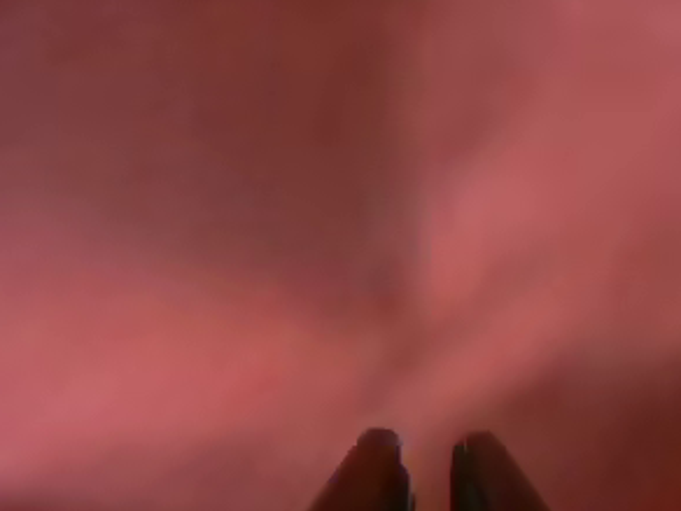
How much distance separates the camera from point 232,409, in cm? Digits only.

13.2

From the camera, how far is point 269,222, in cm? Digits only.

11.9

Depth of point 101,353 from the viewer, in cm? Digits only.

13.5

